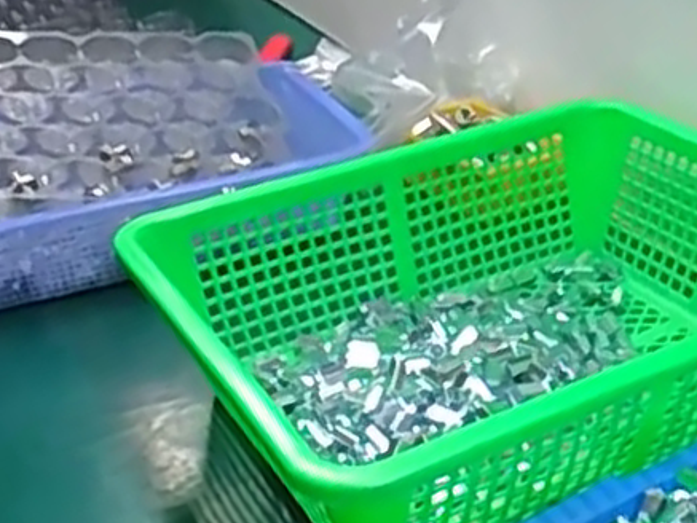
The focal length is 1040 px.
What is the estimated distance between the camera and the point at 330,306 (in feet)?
2.358

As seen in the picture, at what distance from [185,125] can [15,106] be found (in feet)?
0.467

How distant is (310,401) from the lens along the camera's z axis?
0.639 meters

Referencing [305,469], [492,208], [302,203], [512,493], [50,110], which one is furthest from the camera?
[50,110]

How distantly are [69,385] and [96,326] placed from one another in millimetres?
76

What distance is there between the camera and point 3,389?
2.324ft

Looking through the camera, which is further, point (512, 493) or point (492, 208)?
point (492, 208)

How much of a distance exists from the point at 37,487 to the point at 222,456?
0.364ft

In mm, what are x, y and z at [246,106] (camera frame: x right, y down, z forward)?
(-90, -137, 939)

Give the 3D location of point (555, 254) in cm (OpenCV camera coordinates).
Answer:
(15.8, -0.5, 79.2)

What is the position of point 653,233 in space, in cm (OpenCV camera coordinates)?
(22.1, -2.0, 75.5)

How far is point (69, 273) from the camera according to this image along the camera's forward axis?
0.793 m

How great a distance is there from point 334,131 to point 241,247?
265 millimetres

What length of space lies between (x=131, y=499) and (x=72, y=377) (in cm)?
14.1

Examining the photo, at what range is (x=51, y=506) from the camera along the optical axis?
60.3cm

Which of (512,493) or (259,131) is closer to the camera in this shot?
(512,493)

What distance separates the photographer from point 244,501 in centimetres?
60.0

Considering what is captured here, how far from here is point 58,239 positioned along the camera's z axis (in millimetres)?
773

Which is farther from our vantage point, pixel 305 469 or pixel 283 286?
pixel 283 286

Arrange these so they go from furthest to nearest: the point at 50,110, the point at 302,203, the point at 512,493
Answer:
1. the point at 50,110
2. the point at 302,203
3. the point at 512,493

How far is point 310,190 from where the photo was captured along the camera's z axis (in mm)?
695

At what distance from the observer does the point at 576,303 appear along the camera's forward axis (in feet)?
2.400

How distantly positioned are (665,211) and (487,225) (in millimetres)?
127
